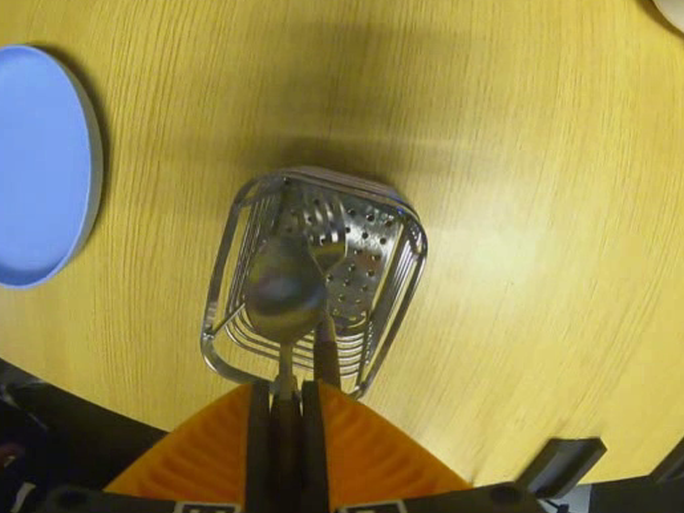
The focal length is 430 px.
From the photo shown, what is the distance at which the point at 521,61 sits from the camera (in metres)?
0.212

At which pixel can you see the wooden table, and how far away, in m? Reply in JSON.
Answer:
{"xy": [559, 165], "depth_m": 0.226}

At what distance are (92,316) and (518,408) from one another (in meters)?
0.332

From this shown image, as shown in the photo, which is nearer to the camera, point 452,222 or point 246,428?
point 246,428

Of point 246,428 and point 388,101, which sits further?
point 388,101

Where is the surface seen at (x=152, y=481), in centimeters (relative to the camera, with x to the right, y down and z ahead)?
(-4.1, 6.1, 8.1)

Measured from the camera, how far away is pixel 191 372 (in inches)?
11.98

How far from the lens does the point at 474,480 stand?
0.297 m

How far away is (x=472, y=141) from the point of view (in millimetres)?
230

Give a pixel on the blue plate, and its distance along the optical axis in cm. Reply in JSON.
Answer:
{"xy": [16, 165], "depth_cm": 27.3}

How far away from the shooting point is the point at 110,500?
6.5cm

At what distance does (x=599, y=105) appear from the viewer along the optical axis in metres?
0.212

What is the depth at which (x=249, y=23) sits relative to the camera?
0.746 ft

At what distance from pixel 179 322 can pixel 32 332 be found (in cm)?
17.7

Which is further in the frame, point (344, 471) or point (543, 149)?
point (543, 149)

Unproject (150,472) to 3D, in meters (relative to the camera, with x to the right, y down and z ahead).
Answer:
(-0.043, 0.061, 0.085)

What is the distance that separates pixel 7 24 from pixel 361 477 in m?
0.446

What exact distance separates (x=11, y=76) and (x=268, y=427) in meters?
0.351

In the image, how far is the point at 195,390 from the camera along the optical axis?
30.9 cm

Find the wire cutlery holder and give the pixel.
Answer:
(363, 270)
